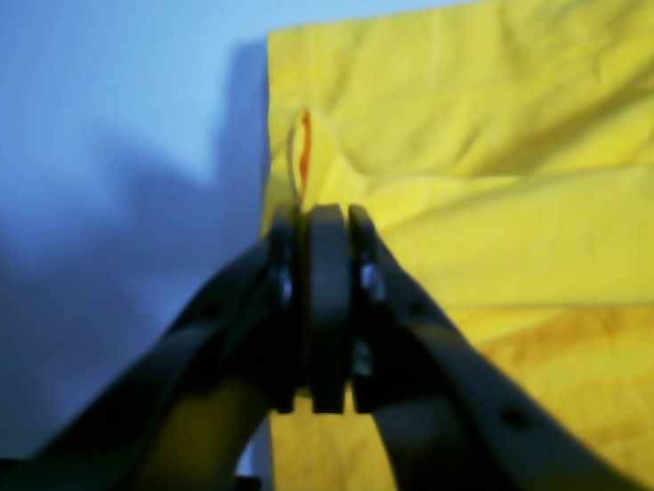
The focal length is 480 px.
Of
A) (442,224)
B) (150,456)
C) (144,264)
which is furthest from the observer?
(144,264)

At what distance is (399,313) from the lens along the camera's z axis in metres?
0.082

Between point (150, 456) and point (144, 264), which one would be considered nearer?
point (150, 456)

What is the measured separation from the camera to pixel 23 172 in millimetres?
248

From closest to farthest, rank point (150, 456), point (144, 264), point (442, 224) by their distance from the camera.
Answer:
point (150, 456)
point (442, 224)
point (144, 264)

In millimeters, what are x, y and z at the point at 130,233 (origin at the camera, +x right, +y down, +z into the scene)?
(-98, -6, 238)

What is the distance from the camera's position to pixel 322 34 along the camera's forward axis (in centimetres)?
20.6

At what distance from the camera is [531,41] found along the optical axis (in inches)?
7.70

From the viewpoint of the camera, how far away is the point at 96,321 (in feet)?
0.790

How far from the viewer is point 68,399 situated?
244 mm

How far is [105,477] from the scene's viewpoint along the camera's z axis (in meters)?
0.052

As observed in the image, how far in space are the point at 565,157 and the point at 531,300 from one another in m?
0.053

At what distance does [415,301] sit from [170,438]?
4.6cm

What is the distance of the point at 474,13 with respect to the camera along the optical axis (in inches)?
7.87

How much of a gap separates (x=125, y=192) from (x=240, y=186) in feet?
0.202

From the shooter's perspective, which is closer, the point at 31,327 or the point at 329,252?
the point at 329,252

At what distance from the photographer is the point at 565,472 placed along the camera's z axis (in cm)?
5.5

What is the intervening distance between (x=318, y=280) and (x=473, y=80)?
13.7 cm

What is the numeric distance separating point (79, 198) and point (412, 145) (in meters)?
0.170

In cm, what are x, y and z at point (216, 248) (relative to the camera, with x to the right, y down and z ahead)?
(-5.2, 0.1, 22.8)

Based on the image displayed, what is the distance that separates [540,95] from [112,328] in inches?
8.68

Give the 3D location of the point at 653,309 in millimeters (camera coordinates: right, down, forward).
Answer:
(114, 22, 170)
